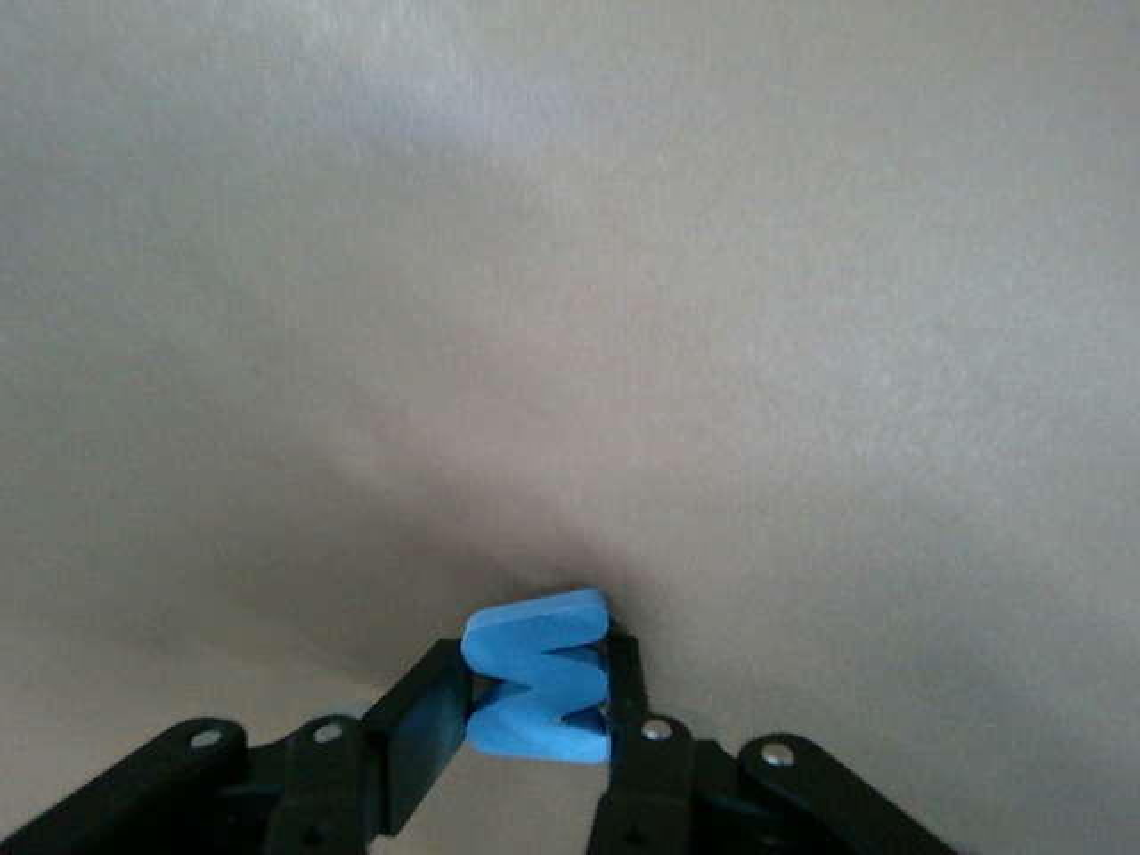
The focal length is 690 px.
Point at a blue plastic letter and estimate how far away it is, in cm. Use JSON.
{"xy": [540, 716], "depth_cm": 14.5}
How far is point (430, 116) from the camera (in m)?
0.14
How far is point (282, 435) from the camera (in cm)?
14.8
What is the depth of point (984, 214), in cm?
13.8
